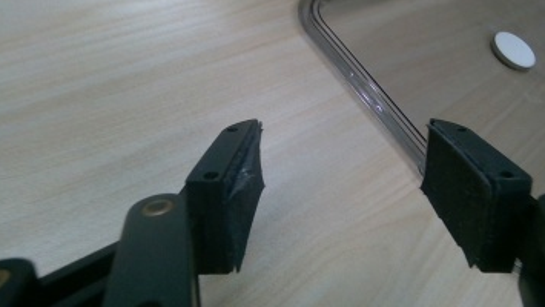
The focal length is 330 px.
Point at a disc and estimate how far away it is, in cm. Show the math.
Position in the image: (515, 49)
Edge pixels: (493, 37), (531, 65)
Span in pixels = √((531 − 493)² + (65 − 37)²) = 47 px
Actual span ≈ 3.5 cm
Distance = focal length × actual span / span in pixels = 330 × 3.5 / 47 = 24.6 cm
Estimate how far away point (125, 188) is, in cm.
12.8
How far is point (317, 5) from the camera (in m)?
0.217
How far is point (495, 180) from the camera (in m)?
0.069
